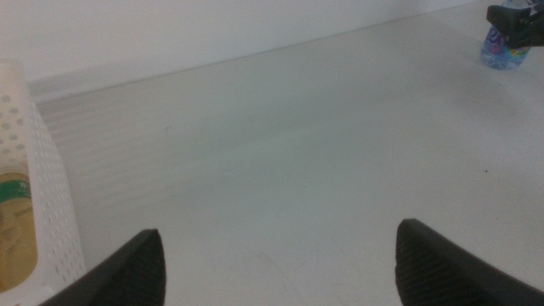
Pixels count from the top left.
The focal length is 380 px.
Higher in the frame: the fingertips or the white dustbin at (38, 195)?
the white dustbin at (38, 195)
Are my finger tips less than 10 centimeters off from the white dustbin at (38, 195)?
no
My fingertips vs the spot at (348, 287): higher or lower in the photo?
higher
